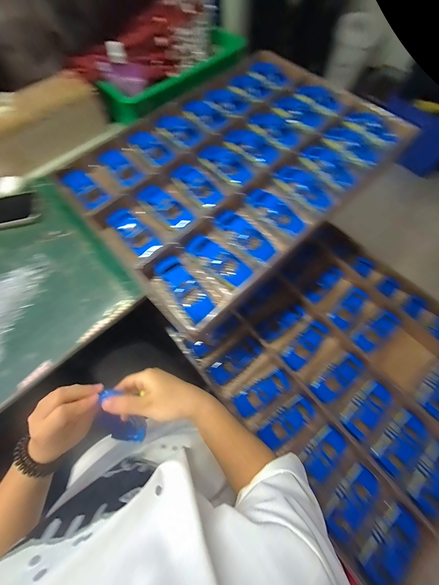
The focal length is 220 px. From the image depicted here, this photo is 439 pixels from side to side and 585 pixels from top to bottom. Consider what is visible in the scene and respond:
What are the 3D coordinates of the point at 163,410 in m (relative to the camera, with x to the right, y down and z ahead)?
(-0.065, 0.137, 0.259)

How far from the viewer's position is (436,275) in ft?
5.741

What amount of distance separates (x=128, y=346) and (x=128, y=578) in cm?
40.5

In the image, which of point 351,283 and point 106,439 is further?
point 351,283

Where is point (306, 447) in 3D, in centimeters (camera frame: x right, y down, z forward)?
(17.8, 31.5, 45.4)

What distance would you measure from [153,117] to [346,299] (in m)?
0.646

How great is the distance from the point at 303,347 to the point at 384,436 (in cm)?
22.6

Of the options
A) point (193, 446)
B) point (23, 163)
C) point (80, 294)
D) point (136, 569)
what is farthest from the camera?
point (23, 163)

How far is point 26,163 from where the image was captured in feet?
1.707

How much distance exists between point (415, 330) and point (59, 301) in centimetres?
77.9

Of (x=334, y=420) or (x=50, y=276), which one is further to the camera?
(x=334, y=420)

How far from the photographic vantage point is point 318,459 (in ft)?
1.458

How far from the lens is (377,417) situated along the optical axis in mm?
467

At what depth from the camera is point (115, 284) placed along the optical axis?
40.7cm

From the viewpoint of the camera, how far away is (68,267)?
0.431m

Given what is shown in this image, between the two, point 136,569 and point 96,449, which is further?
point 96,449

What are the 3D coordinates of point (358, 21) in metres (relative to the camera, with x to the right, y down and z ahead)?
(0.943, -1.838, 1.514)

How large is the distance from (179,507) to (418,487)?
0.505 metres

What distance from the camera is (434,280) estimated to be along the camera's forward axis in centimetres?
175.1

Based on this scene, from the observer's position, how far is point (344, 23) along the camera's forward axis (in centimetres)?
155.3

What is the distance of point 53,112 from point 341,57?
88.41 inches

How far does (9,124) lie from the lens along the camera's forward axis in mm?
445

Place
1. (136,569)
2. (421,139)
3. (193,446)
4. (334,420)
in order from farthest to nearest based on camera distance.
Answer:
(421,139) → (334,420) → (193,446) → (136,569)
